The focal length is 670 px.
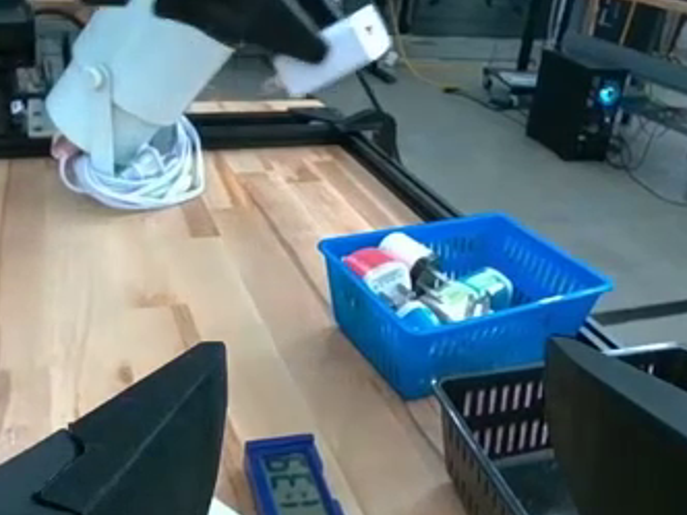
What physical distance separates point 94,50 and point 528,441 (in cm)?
46.4

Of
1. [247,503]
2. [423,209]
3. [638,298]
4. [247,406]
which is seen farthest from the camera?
[638,298]

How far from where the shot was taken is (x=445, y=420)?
12.15 inches

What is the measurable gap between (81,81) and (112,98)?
0.03 meters

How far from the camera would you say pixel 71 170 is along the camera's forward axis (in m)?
0.60

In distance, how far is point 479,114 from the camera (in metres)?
4.22

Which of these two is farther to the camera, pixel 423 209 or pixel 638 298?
pixel 638 298

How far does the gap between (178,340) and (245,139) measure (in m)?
0.39

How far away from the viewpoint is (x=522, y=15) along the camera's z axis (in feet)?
14.82

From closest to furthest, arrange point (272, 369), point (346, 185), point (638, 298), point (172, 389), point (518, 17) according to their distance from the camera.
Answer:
1. point (172, 389)
2. point (272, 369)
3. point (346, 185)
4. point (638, 298)
5. point (518, 17)

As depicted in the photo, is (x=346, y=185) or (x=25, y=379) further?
(x=346, y=185)

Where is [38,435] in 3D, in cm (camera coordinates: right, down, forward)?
(-15.5, 9.0, 33.8)

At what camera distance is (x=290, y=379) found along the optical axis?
15.68 inches

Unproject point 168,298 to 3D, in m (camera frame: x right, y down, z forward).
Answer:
(-0.121, 0.029, 0.465)

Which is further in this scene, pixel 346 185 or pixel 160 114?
pixel 346 185

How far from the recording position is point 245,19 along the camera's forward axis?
311mm

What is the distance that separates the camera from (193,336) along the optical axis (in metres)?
0.43

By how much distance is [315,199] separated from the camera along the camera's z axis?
25.44 inches

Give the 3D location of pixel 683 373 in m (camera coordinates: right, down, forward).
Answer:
(0.181, 0.062, 0.358)

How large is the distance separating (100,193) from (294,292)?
209 mm

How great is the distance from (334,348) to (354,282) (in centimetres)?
6.0

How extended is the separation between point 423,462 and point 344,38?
21.5 centimetres

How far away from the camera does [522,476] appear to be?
335 millimetres
